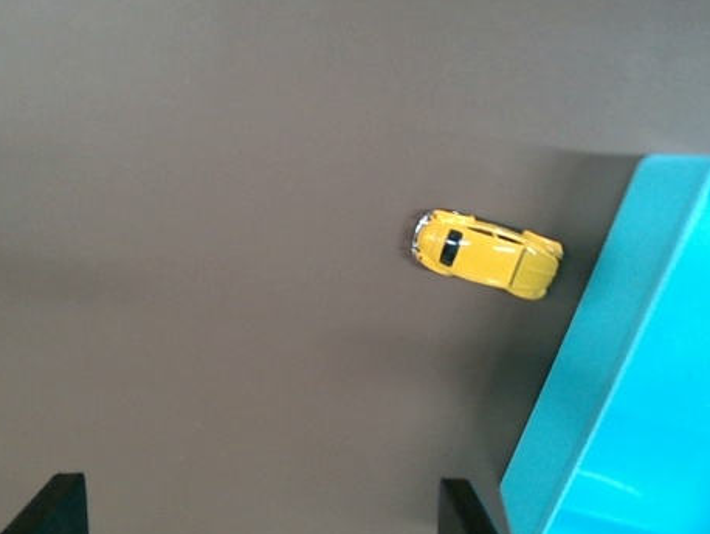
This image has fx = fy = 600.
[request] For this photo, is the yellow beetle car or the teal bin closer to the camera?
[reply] the yellow beetle car
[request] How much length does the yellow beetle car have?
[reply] 10.7 centimeters
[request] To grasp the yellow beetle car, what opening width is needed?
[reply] 4.3 centimeters
